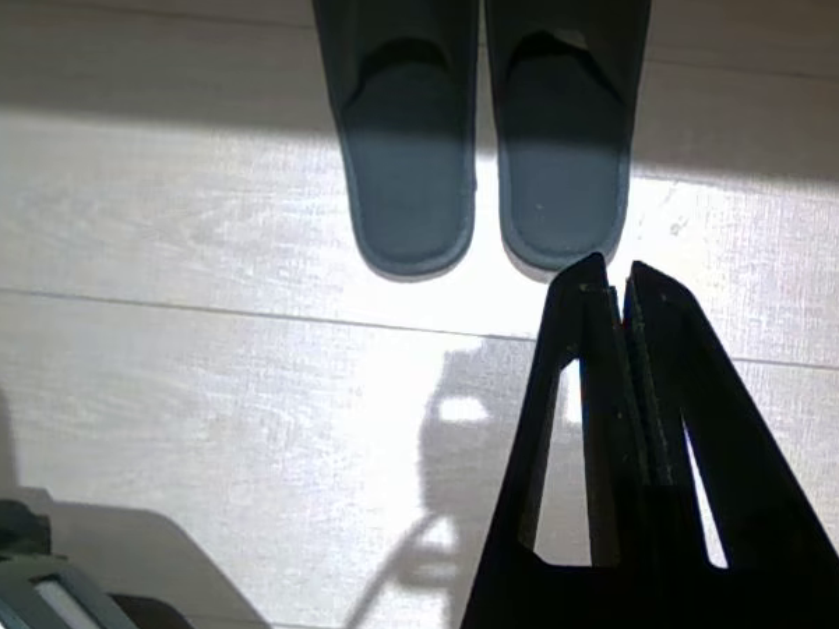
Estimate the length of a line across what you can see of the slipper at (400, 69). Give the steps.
True span ≈ 9.9 cm
Opposite edges: (324, 69), (473, 69)
Apparent span = 473 − 324 = 149 px
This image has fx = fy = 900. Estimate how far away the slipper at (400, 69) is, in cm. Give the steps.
Distance from the camera = focal length × true span ÷ apparent span = 900 × 9.9 ÷ 149 = 59.8 cm
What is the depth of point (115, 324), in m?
0.584
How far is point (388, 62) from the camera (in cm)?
56.4
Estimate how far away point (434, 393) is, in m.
0.585
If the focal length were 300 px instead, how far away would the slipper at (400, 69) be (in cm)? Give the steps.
Distance from the camera = focal length × true span ÷ apparent span = 300 × 9.9 ÷ 149 = 19.9 cm
